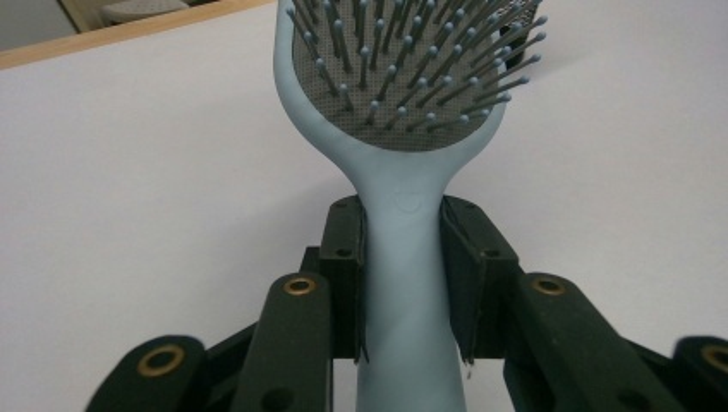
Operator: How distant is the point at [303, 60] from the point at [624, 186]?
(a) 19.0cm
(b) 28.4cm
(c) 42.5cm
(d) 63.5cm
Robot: (a) 19.0cm
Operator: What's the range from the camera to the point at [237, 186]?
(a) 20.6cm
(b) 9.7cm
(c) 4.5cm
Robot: (a) 20.6cm
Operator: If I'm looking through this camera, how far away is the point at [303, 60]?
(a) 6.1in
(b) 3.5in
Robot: (b) 3.5in
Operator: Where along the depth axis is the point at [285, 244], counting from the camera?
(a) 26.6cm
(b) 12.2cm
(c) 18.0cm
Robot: (c) 18.0cm
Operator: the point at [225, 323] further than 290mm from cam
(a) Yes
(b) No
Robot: (b) No
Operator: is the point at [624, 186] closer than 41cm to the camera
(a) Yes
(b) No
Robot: (a) Yes
